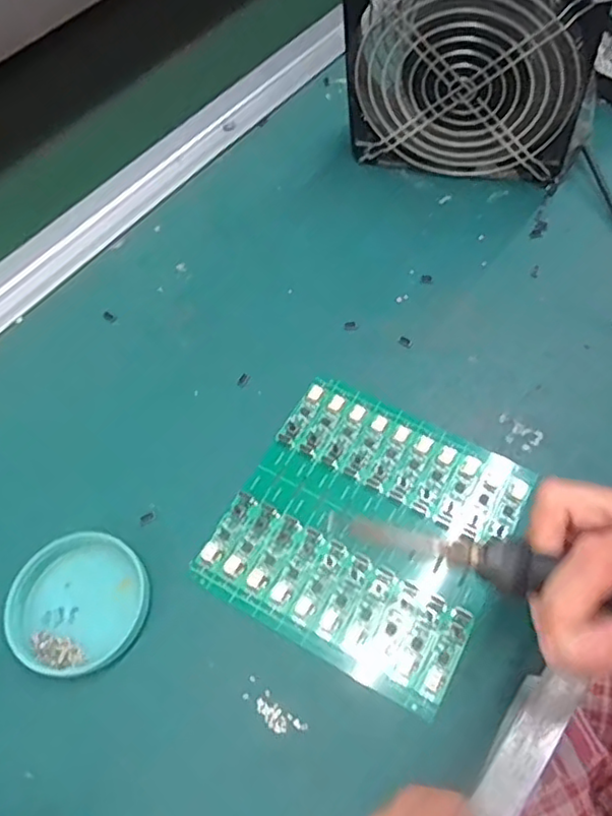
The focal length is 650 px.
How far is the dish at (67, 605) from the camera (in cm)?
32.5
